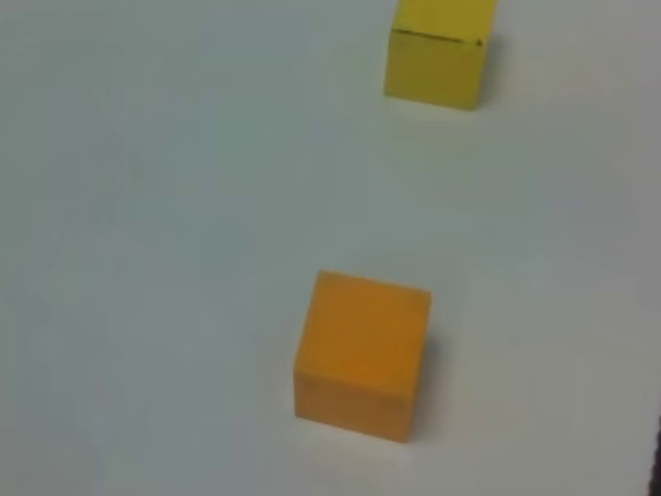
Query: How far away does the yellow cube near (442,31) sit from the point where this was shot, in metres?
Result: The camera is separated from the yellow cube near (442,31) by 0.434m.
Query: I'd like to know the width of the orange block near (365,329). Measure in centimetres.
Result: The estimated width of the orange block near (365,329) is 4.0cm.
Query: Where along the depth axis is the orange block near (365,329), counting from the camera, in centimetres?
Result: The range from the camera to the orange block near (365,329) is 35.3cm.
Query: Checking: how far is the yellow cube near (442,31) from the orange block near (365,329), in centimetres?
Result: The orange block near (365,329) lies at a distance from the yellow cube near (442,31) of about 14.6cm.
